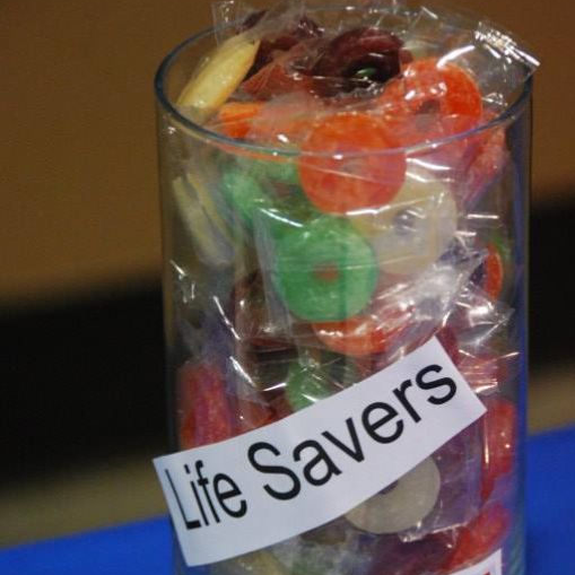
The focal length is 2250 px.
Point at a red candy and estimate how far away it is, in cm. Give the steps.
Pixel: (497, 442)
Edge pixels: (487, 497), (503, 398)
Size in pixels = sqrt((503 - 487)^2 + (497 - 398)^2) = 100 px
Actual size ≈ 2.2 cm
Distance = focal length * actual size / size in pixels = 2250 * 2.2 / 100 = 49.5 cm
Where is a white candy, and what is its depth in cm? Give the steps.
Pixel: (411, 226)
Edge pixels: (380, 268), (444, 183)
Size in pixels = sqrt((444 - 380)^2 + (268 - 183)^2) = 106 px
Actual size ≈ 2.2 cm
Distance = focal length * actual size / size in pixels = 2250 * 2.2 / 106 = 46.7 cm
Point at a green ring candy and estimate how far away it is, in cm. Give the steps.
Pixel: (325, 270)
Edge pixels: (303, 226), (349, 316)
Size in pixels = sqrt((349 - 303)^2 + (316 - 226)^2) = 101 px
Actual size ≈ 2.1 cm
Distance = focal length * actual size / size in pixels = 2250 * 2.1 / 101 = 46.8 cm
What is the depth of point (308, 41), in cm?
50.1
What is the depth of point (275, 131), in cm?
47.0
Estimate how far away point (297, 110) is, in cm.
47.5
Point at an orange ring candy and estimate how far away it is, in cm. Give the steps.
Pixel: (350, 164)
Edge pixels: (299, 173), (403, 154)
Size in pixels = sqrt((403 - 299)^2 + (173 - 154)^2) = 106 px
Actual size ≈ 2.1 cm
Distance = focal length * actual size / size in pixels = 2250 * 2.1 / 106 = 44.6 cm
